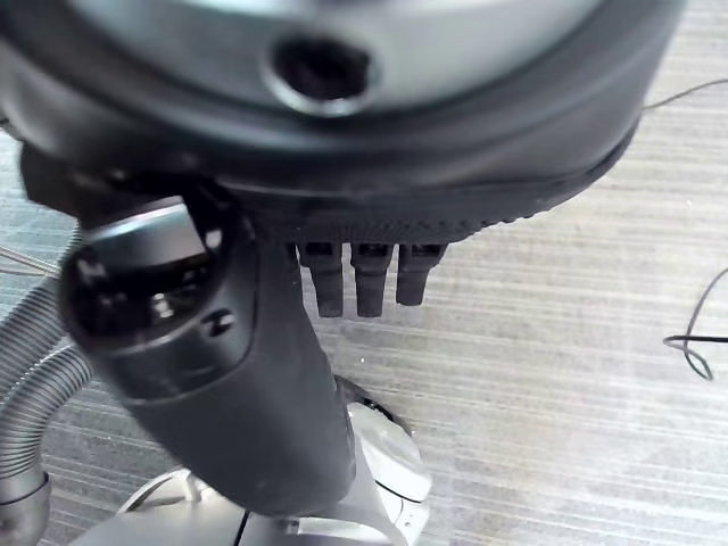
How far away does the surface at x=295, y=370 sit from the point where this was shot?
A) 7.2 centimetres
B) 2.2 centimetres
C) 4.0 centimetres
A
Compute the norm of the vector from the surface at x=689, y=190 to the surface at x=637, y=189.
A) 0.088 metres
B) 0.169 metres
A
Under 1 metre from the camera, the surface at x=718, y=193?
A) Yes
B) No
A
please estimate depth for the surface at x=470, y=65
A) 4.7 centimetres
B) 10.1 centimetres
A
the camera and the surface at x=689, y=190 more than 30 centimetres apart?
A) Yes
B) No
A
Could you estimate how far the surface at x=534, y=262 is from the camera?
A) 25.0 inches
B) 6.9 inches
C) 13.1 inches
A
